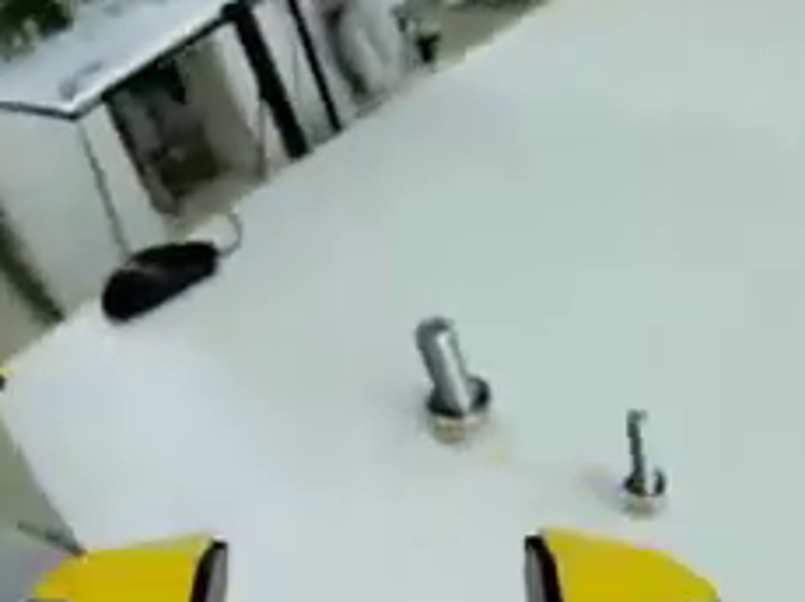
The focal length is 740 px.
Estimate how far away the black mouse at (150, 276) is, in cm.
63.2
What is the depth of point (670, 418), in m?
0.332
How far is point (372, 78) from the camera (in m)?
2.493
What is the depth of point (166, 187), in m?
2.824
